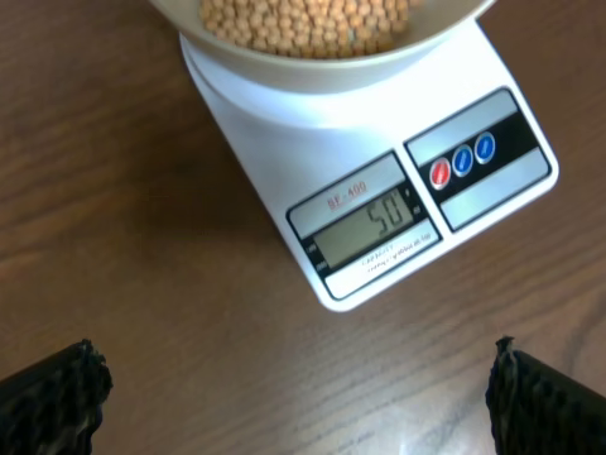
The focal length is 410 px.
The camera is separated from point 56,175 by 0.235 m.
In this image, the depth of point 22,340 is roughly 0.224 m.
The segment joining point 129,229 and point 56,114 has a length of 0.082 m.
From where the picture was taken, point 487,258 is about 0.233 m away.
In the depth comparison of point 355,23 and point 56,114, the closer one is point 355,23.
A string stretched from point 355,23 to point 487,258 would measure 0.145 m.
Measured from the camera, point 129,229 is 0.232 m away.
